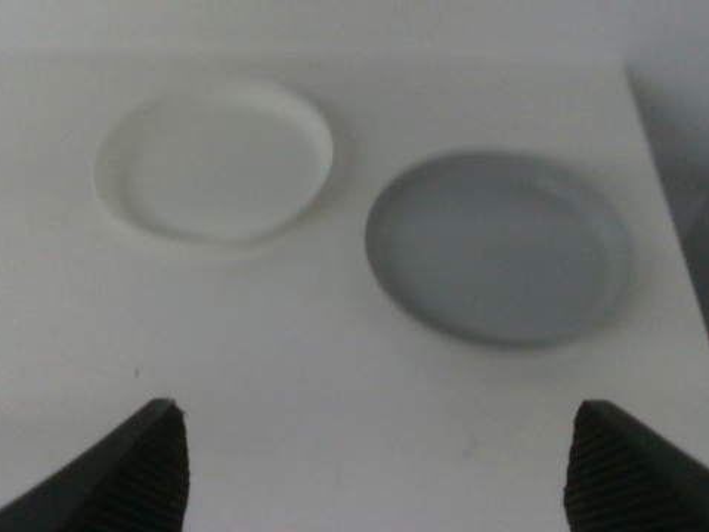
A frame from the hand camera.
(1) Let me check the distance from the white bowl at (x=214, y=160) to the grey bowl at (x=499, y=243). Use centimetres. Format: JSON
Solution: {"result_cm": 24.3}
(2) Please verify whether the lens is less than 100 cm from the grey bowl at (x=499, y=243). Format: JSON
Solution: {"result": true}
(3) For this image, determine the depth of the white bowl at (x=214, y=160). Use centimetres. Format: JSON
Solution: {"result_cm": 55.6}
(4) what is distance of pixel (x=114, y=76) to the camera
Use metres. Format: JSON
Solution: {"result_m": 0.629}
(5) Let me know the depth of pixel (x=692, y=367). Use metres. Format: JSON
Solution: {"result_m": 0.429}
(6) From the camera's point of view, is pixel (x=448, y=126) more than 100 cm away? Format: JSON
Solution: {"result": false}
